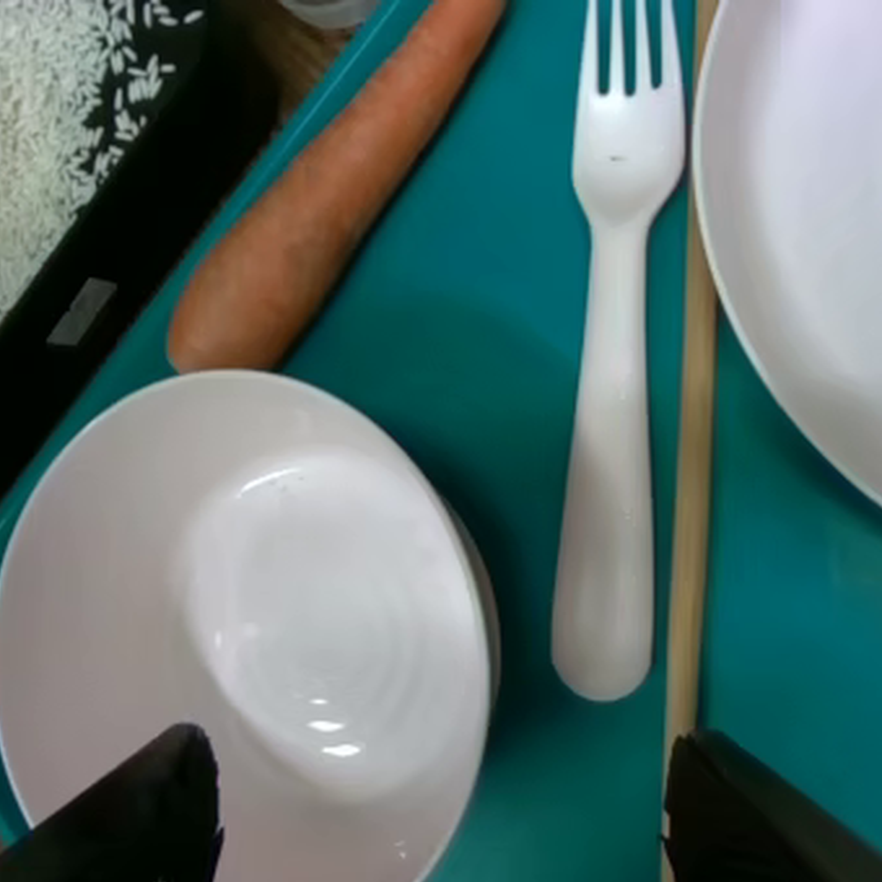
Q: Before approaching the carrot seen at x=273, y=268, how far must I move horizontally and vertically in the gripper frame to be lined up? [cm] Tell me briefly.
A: Shift 4.1 cm left and 3.0 cm up.
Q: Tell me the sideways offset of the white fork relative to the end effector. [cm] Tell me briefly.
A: 4.2 cm right or so.
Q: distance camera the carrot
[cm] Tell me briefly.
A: Roughly 20.2 cm.
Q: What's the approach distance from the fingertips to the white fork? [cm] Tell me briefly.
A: 13.3 cm along the approach axis.
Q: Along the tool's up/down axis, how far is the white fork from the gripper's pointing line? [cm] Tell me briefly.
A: Moving 6.2 cm up aligns it.
